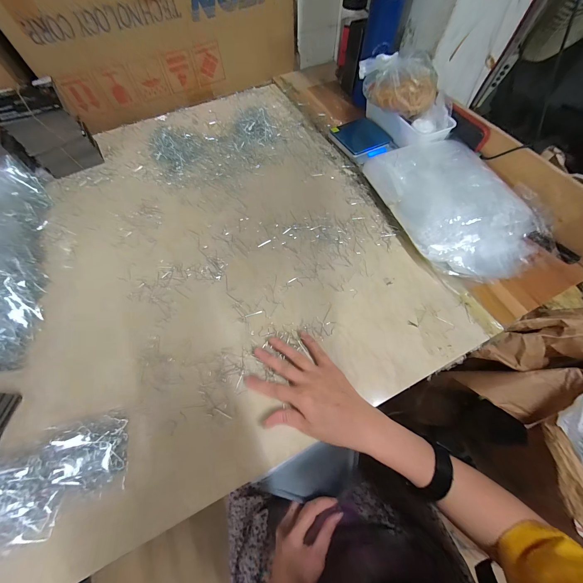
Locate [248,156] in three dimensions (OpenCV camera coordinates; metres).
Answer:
(-0.092, -0.292, 0.546)

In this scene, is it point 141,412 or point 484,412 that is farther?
point 484,412

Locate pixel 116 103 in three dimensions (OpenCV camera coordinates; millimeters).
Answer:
(-405, -435, 585)

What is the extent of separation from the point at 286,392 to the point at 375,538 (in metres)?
0.262

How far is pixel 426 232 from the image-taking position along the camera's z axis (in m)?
0.411

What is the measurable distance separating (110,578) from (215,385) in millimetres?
936

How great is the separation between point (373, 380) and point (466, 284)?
231 mm

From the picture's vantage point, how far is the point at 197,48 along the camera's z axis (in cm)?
56.3

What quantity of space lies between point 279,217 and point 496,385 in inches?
19.26

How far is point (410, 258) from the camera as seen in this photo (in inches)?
16.90

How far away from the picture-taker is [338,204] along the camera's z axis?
48.6 cm

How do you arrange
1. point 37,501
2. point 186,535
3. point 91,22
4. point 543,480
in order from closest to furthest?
point 37,501, point 543,480, point 91,22, point 186,535

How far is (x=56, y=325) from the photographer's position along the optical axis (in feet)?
1.222

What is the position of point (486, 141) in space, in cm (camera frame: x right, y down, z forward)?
(35.8, -27.6, 46.5)

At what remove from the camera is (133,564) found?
767 mm

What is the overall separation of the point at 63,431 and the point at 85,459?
4.5 centimetres

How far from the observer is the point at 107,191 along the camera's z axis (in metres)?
0.509

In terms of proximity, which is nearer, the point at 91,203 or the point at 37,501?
the point at 37,501

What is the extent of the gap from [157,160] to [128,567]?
3.793 feet

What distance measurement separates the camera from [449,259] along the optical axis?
1.294ft

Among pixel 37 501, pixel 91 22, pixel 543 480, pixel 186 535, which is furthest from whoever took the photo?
pixel 186 535

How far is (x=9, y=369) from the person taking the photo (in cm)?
35.1

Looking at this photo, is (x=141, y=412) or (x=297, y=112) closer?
(x=141, y=412)
